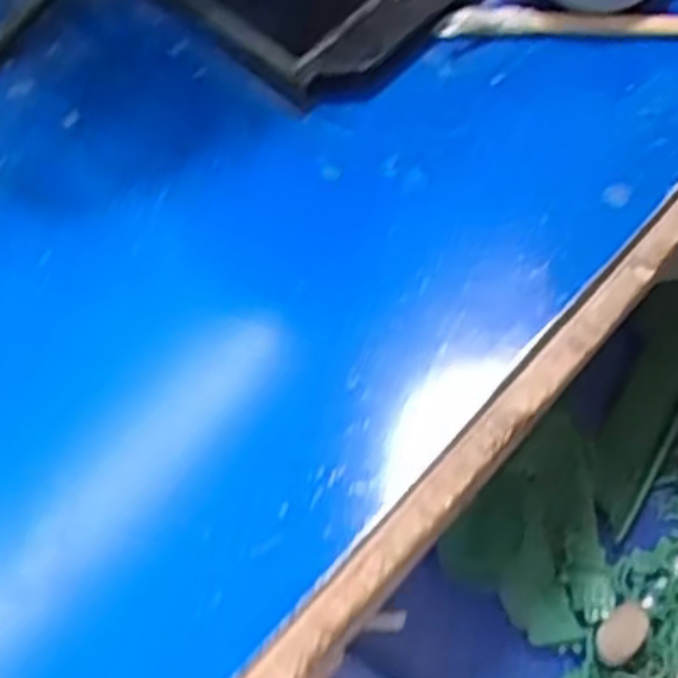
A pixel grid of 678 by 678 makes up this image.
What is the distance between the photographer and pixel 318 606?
27.9cm

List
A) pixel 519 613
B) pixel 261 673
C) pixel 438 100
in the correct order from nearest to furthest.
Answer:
pixel 261 673, pixel 438 100, pixel 519 613

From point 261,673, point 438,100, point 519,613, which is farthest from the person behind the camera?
point 519,613

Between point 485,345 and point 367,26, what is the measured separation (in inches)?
4.30

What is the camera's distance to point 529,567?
409mm

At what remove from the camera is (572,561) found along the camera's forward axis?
41.2cm

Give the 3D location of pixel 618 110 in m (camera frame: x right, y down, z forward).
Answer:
(0.088, -0.072, 0.335)

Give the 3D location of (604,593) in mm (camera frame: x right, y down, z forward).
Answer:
(102, 97, 408)

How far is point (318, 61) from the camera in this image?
0.338m

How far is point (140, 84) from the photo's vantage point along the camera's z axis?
357 mm

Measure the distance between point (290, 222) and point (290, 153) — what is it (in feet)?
0.076

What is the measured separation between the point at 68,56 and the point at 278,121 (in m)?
0.078

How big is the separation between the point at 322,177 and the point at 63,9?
0.113 meters

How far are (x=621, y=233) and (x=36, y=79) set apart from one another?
0.646 ft

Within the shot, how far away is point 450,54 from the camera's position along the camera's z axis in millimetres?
351

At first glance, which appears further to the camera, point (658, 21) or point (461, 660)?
point (461, 660)

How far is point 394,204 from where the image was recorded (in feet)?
1.086

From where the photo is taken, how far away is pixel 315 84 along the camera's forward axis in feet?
1.114

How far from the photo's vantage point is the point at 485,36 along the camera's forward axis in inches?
13.78

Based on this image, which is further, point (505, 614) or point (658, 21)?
point (505, 614)

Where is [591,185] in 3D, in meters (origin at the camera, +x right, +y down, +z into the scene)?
(0.077, -0.047, 0.324)

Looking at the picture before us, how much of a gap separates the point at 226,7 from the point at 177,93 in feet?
0.105
